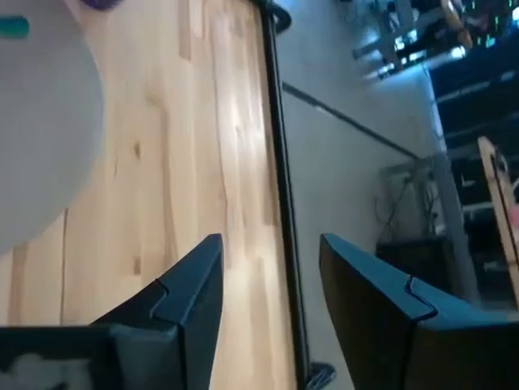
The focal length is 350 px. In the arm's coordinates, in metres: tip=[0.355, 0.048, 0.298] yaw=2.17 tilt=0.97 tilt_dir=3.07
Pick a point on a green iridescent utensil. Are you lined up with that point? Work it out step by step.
Green iridescent utensil: pixel (8, 27)
Spot straight below the gripper: (33, 295)
Offset right in the image ≈ -0.077 m
Offset up in the image ≈ 0.194 m
Image right, in the arm's axes = (cos(yaw), sin(yaw)) = (cos(2.17), sin(2.17)) = (-0.564, 0.826)
Image up, in the arm's axes = (-sin(yaw), cos(yaw)) = (-0.826, -0.564)
Move = offset right × image right + offset up × image up = -0.077 × (-0.564, 0.826) + 0.194 × (-0.826, -0.564) = (-0.117, -0.173) m
Target = tip + move = (0.355, 0.048) + (-0.117, -0.173) = (0.238, -0.125) m
Length of the move = √((-0.117)² + (-0.173)²) = 0.209 m
Lined up (within 0.02 m)? 0.209 ≥ 0.02, so no
